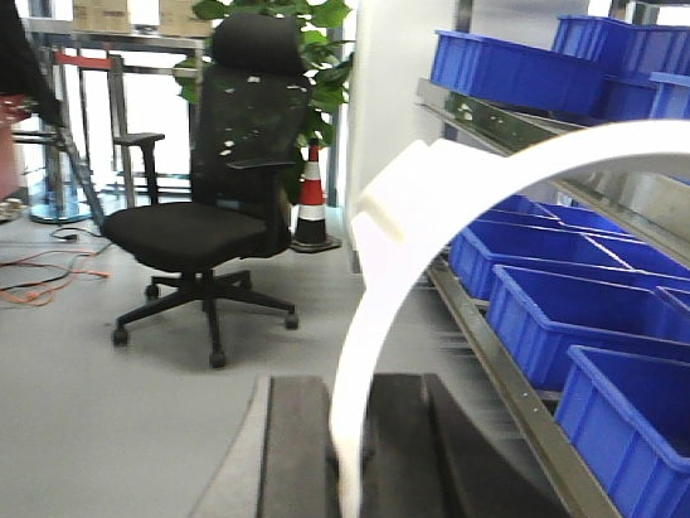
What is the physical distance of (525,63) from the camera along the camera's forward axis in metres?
1.92

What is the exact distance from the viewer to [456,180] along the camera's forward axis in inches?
4.09

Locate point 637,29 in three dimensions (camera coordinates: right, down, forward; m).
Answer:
(0.910, -0.714, 1.947)

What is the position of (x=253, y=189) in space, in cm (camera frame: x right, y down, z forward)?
(-33.6, -25.5, 229.8)

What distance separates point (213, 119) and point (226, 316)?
756 mm

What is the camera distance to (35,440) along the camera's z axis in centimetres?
168.6

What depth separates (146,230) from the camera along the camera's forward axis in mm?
2080

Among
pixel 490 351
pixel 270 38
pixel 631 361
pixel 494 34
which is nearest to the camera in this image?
pixel 631 361

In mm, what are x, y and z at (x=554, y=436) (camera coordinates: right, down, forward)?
(421, 357, 1263)

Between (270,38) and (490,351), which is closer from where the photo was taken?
(490,351)

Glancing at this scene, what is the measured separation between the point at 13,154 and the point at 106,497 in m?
1.41

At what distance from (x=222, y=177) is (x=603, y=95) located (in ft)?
4.43

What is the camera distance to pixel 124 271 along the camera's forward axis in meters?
2.80

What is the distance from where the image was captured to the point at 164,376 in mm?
2009

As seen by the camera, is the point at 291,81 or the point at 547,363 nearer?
the point at 547,363

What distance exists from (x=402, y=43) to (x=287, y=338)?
4.219 ft

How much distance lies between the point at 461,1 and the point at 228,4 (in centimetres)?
117.1

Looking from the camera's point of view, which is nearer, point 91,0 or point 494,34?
point 494,34

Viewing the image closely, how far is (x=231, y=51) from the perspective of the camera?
7.497ft

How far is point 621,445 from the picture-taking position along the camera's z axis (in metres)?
1.09

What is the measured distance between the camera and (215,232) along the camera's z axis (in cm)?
208.4

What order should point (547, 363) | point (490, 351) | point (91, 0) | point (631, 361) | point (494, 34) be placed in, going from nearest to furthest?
point (631, 361) < point (547, 363) < point (490, 351) < point (494, 34) < point (91, 0)

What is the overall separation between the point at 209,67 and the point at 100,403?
4.181ft
